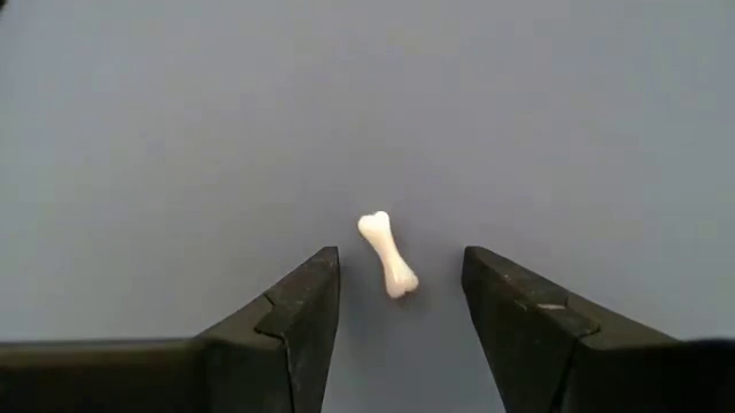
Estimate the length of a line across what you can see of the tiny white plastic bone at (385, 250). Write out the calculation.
Real size ≈ 2.6 cm
Edges: (370, 215), (405, 293)
Size in pixels = sqrt((405 - 370)^2 + (293 - 215)^2) = 85 px
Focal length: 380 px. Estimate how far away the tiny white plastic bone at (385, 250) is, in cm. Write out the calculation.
Distance = focal length * real size / size in pixels = 380 * 2.6 / 85 = 11.6 cm
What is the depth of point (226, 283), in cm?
11.8
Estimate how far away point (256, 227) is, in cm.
12.0
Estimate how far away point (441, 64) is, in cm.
12.4
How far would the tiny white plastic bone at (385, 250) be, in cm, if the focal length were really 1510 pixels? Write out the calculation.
Distance = focal length * real size / size in pixels = 1510 * 2.6 / 85 = 46.2 cm
